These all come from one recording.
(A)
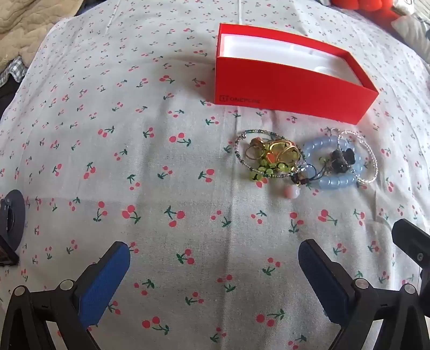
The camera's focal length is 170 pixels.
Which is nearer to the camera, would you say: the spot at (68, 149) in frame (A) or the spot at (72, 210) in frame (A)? The spot at (72, 210) in frame (A)
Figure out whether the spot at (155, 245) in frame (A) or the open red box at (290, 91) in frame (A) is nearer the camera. The spot at (155, 245) in frame (A)
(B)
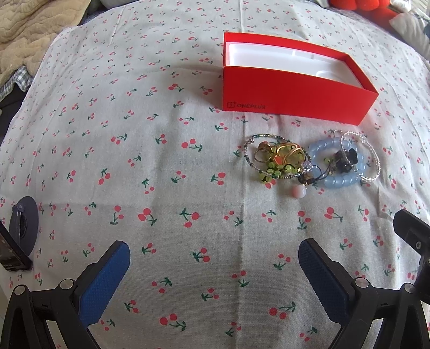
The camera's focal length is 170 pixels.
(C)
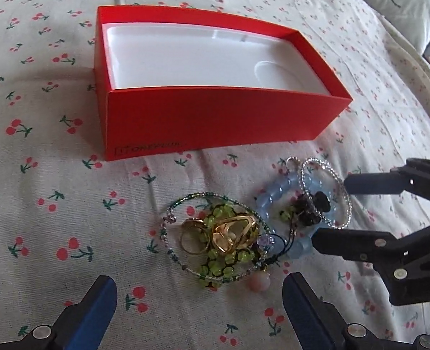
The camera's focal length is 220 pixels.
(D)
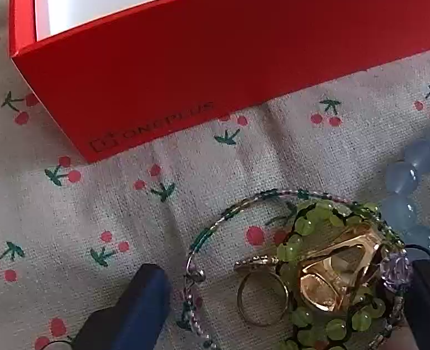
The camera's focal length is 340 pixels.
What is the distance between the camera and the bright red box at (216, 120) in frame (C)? 15.9 cm
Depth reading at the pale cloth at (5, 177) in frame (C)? 11.8 cm
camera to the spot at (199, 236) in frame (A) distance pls 13.5 cm
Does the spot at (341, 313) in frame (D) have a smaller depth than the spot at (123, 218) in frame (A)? Yes
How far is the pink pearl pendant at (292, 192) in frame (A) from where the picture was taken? 15.4 cm
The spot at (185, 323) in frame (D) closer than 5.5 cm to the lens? No
